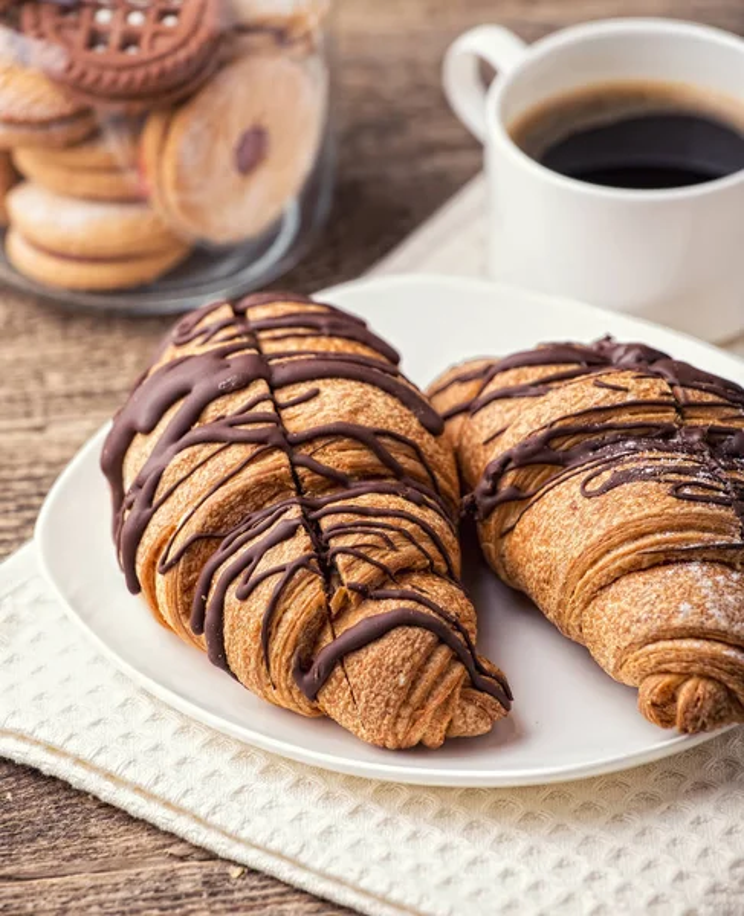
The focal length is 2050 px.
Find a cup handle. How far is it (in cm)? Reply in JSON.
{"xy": [469, 75], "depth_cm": 64.8}
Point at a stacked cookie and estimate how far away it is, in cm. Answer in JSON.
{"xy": [87, 217], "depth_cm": 61.0}
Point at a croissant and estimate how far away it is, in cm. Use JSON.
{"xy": [301, 519], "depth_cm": 48.3}
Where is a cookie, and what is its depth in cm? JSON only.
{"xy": [236, 148], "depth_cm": 60.3}
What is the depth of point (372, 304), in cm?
59.8
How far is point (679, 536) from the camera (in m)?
0.477
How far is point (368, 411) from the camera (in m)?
0.504
